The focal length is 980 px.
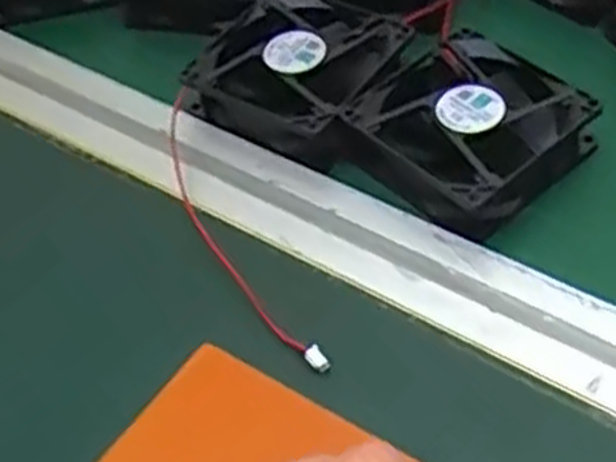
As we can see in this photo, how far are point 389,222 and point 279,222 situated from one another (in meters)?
0.04

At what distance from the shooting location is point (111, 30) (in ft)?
1.73

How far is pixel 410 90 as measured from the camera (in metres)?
0.43

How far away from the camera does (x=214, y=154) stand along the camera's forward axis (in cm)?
44.5

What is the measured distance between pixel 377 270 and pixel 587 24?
185mm

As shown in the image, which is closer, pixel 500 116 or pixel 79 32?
pixel 500 116

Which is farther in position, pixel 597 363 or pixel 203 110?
pixel 203 110

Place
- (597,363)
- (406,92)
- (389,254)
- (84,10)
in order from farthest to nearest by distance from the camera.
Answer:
(84,10) → (406,92) → (389,254) → (597,363)

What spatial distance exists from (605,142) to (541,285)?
86 mm

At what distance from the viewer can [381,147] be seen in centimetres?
40.8

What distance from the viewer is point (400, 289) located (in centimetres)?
37.7

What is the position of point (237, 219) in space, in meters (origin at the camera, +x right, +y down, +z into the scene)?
(-0.030, -0.005, 0.414)

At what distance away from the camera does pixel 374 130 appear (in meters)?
0.42

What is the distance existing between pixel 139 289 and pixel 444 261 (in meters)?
0.41

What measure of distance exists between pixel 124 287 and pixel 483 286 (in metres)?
0.43

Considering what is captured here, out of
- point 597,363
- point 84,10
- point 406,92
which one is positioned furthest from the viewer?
point 84,10

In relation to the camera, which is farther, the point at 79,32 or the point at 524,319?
the point at 79,32

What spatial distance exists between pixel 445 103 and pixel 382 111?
27mm

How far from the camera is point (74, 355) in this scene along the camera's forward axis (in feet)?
2.65

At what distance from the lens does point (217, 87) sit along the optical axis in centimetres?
45.5

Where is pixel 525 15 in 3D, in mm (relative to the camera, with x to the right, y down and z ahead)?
(107, -106, 481)

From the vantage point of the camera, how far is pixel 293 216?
1.339 ft

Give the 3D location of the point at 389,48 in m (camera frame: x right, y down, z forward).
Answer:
(0.037, -0.082, 0.444)
